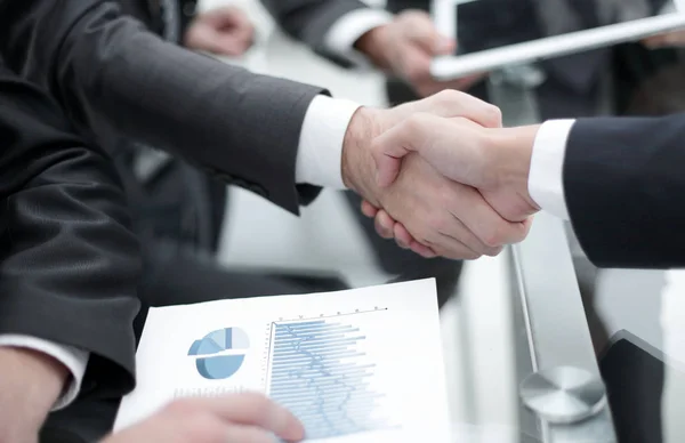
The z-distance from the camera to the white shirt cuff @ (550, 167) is 35.3 inches.
